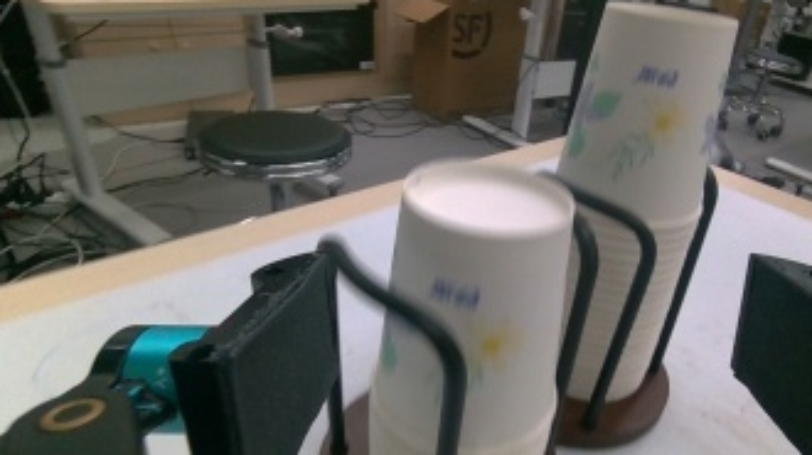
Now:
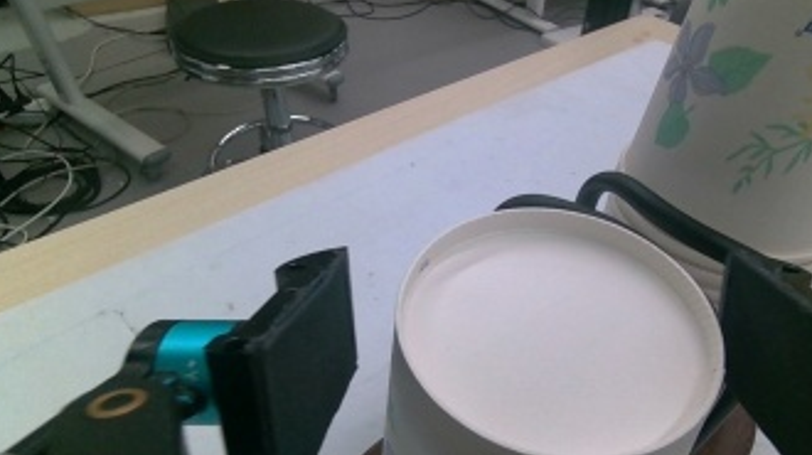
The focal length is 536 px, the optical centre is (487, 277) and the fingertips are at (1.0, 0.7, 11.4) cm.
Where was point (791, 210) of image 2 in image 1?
[648, 192]
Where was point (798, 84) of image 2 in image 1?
[639, 111]
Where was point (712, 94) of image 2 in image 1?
[595, 120]
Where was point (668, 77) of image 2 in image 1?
[574, 116]
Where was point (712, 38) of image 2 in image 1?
[593, 88]
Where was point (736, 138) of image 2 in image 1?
[611, 146]
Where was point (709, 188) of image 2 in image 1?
[601, 179]
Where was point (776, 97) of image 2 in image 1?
[628, 119]
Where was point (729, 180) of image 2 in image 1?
[610, 172]
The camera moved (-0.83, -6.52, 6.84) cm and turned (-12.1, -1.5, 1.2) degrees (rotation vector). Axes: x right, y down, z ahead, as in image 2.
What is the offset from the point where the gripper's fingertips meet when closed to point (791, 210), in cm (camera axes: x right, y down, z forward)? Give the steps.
Same point in image 1: (648, 192)
Lens distortion: small
Without the rotation = (648, 192) rotated by (12.1, 1.5, -1.2) degrees = (670, 65)
Disparity in y = 65 - 210 = -145 px
Pixels from centre = 65 - 277 = -212 px
Depth = (focal length * move down - pixels from centre * move ahead) / disparity = (536 * (-6.52) - (-212) * 6.84) / (-145) = (-3494.72 - (-1450.08)) / (-145) = -2044.64 / (-145) = 14.1 cm
Right of the camera = (x - centre x) * depth / focal length = (791 - 487) * 14.1 / 536 = 8.0 cm
Down from the camera = (y - centre y) * depth / focal length = (210 - 277) * 14.1 / 536 = -1.8 cm
From the fingertips = (right, down, depth) - fingertips = (8.0, -1.8, 14.1) - (1.0, 0.7, 11.4) = (7.0, -2.5, 2.7) cm
If I closed now, would that point be between the fingertips? no
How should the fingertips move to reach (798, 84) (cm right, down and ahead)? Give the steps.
Same point in image 1: (639, 111)
Lens distortion: small
Without the rotation = (639, 111) rotated by (12.1, 1.5, -1.2) degrees = (665, -30)
Disparity in x = 665 - 798 = -133 px
Pixels from centre = 665 - 487 = 178 px
Depth = (focal length * move right - pixels from centre * move ahead) / disparity = (536 * (-0.83) - 178 * 6.84) / (-133) = (-444.88 - 1217.52) / (-133) = -1662.4 / (-133) = 12.5 cm
Right of the camera = (x - centre x) * depth / focal length = (798 - 487) * 12.5 / 536 = 7.3 cm
Down from the camera = (y - centre y) * depth / focal length = (84 - 277) * 12.5 / 536 = -4.5 cm
From the fingertips = (right, down, depth) - fingertips = (7.3, -4.5, 12.5) - (1.0, 0.7, 11.4) = (6.3, -5.2, 1.1) cm
If I closed now, would that point be between the fingertips? no
